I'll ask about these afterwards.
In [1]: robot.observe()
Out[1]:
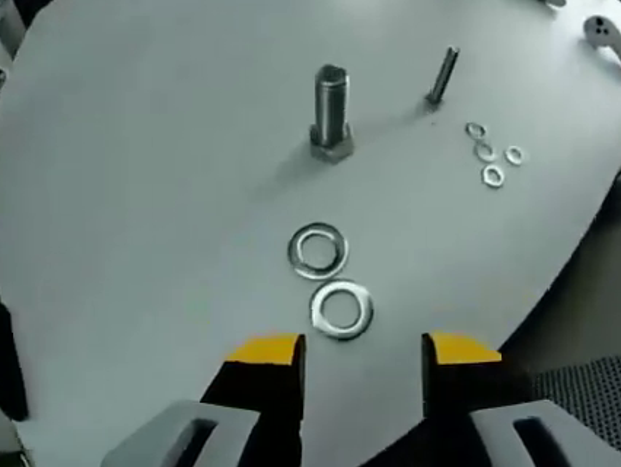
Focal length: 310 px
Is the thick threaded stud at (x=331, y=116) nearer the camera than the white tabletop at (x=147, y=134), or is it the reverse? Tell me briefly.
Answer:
It looks like the thick threaded stud is nearer.
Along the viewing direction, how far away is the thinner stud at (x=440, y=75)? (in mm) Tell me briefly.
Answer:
Close to 193 millimetres.
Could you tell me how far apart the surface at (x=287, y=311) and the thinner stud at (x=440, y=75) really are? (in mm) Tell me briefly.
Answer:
Best guess: 197 millimetres.
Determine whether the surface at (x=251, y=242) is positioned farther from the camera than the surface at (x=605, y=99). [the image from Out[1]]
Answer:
No.
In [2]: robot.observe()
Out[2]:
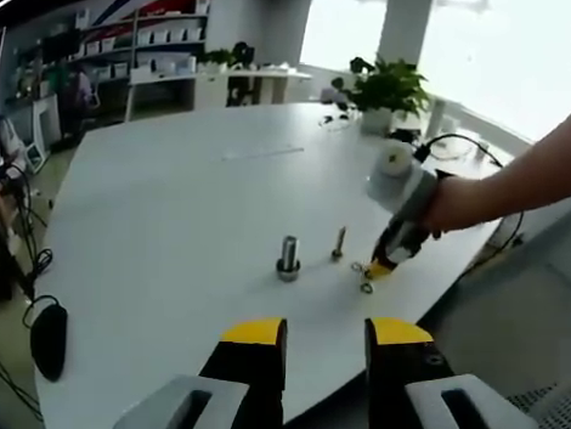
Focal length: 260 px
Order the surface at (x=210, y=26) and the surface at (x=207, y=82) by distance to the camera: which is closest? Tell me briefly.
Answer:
Looks like the surface at (x=207, y=82).
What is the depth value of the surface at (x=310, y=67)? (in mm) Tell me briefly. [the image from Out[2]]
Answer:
Close to 3861 millimetres.
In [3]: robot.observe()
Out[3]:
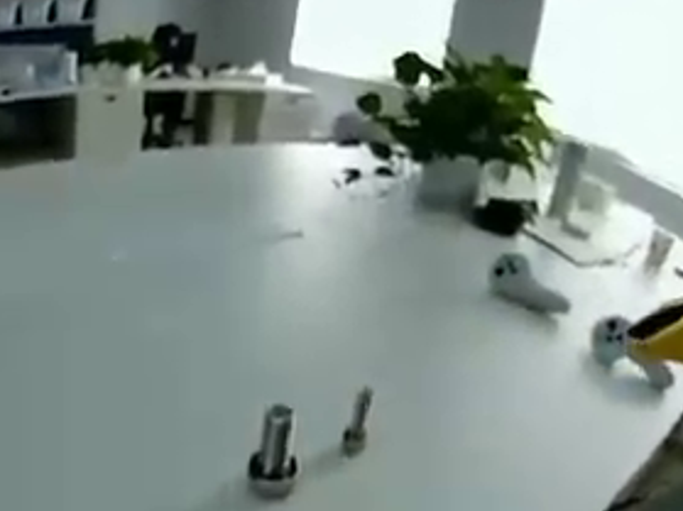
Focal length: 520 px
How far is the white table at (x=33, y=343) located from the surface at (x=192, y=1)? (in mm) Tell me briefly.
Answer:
Roughly 5674 millimetres in a straight line.
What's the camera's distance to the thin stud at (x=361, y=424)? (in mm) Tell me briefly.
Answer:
Roughly 387 millimetres from the viewpoint.
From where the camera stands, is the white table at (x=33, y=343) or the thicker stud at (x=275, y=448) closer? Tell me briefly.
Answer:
The thicker stud is nearer the lens.
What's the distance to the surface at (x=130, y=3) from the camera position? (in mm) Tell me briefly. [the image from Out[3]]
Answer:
Depth: 4748 millimetres.
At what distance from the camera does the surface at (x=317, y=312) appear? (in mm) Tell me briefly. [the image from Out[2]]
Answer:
The depth is 321 millimetres.
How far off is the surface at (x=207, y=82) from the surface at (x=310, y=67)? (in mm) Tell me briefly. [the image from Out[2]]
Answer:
It comes to 2036 millimetres.
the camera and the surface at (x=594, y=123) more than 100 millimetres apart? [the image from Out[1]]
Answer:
Yes.
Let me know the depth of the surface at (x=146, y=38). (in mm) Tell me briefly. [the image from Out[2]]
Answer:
I'd estimate 3639 millimetres.
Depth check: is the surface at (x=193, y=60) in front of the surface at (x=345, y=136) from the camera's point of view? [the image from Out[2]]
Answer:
No.
